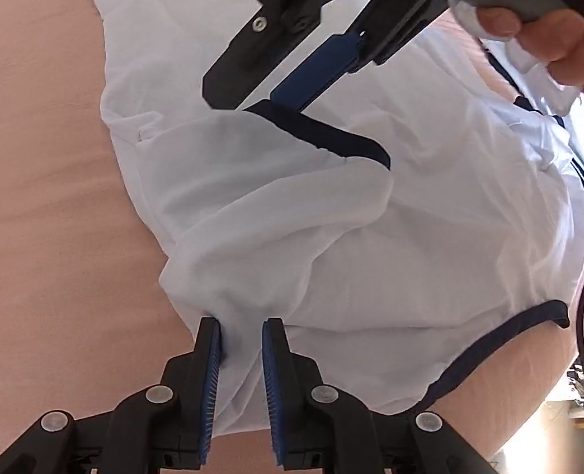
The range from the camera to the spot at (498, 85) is 0.27 metres.
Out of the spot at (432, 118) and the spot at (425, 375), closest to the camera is the spot at (425, 375).
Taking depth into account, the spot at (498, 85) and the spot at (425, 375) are 0.28 metres apart.
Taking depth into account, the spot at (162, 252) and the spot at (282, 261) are 0.05 metres apart.
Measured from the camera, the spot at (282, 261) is 0.13 metres away.
